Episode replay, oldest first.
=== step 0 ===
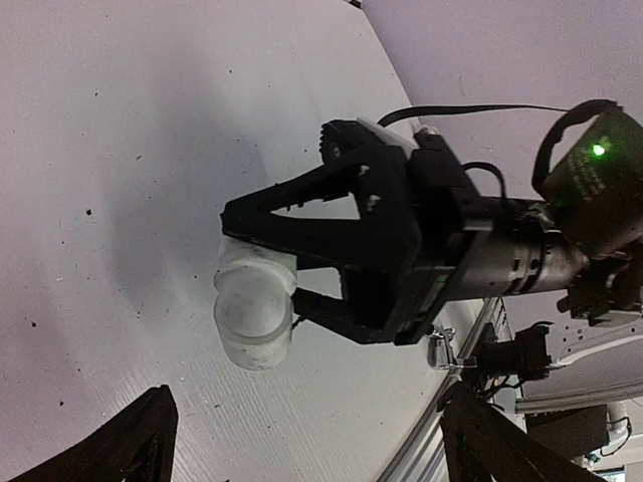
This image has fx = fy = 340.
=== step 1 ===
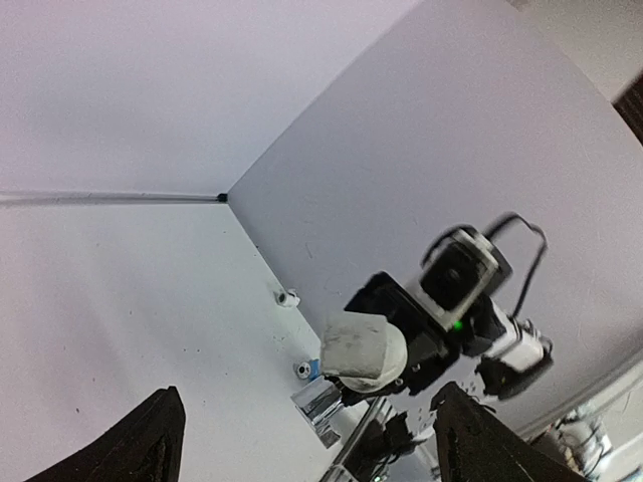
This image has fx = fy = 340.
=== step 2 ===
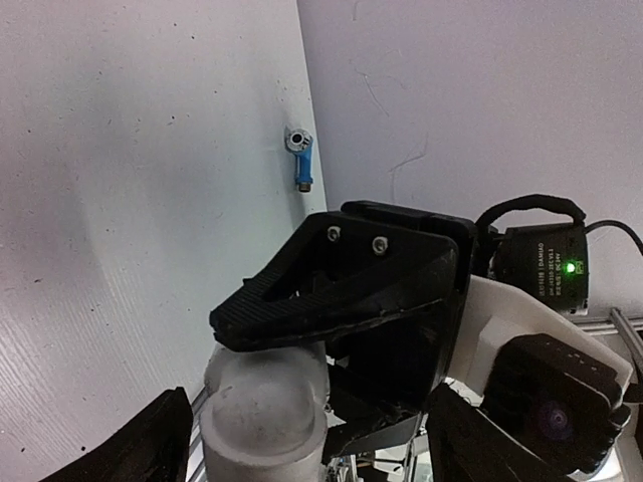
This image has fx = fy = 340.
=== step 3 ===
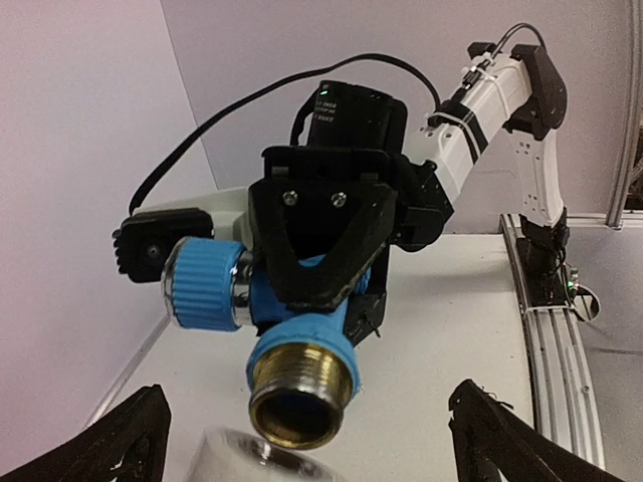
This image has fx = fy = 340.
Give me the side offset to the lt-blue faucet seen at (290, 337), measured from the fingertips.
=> 0.006 metres left
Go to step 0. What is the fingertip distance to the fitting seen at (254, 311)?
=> about 0.052 metres
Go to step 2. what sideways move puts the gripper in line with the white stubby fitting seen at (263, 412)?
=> 0.012 metres left
